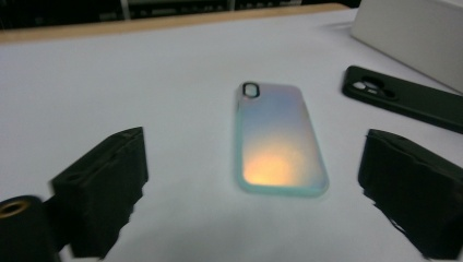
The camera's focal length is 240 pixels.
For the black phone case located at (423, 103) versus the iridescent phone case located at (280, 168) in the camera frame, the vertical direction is up.
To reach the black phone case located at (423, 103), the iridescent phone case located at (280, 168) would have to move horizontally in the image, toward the right.
